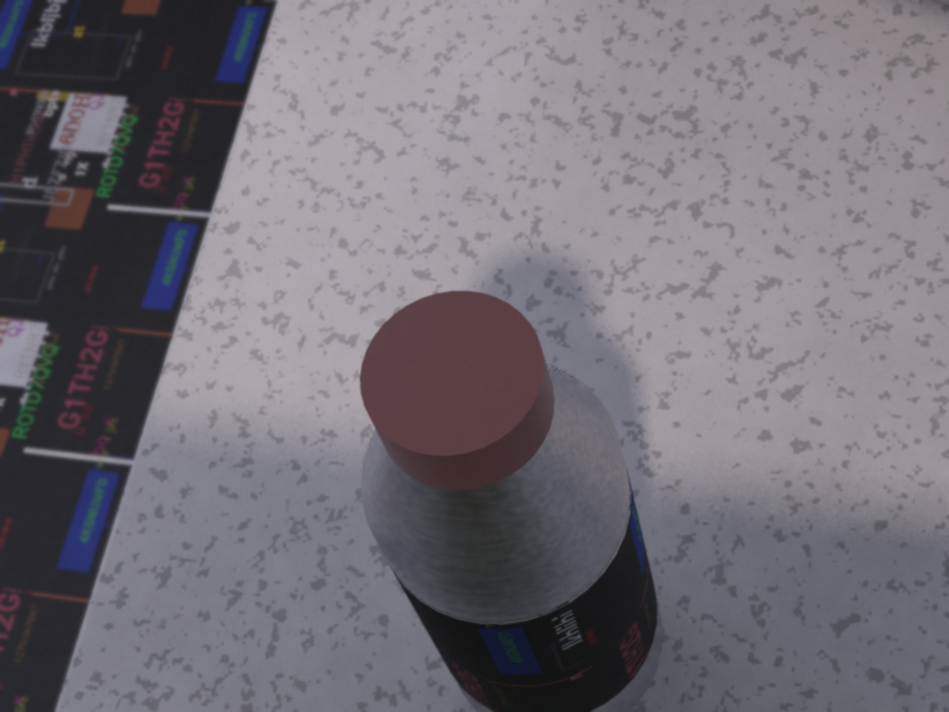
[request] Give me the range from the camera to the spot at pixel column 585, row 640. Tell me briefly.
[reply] Its depth is about 13.2 in.
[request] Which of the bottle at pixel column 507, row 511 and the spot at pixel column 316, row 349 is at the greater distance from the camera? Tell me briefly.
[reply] Probably the spot at pixel column 316, row 349.
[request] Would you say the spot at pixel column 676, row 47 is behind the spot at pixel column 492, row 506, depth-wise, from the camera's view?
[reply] yep
